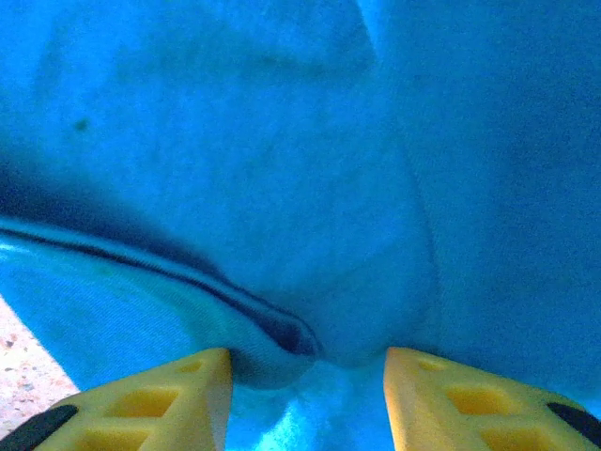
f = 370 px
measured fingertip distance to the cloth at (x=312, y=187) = 48 millimeters
